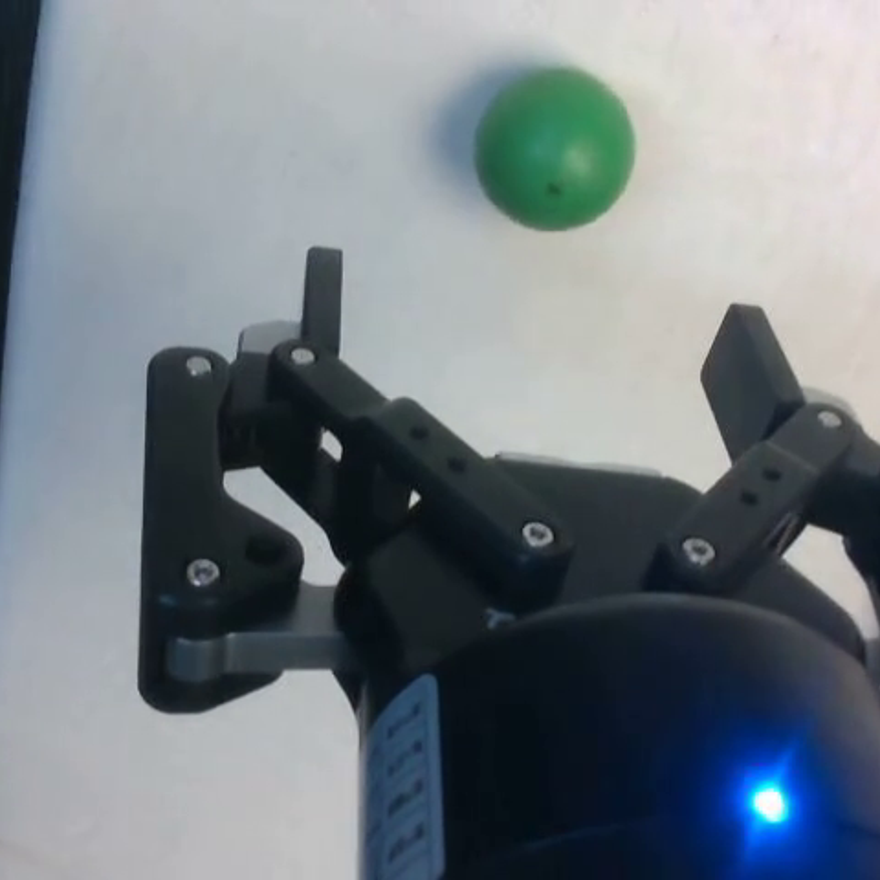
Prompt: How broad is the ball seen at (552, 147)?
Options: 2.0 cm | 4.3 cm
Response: 4.3 cm

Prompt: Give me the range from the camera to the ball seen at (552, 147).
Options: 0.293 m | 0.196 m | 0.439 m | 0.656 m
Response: 0.293 m

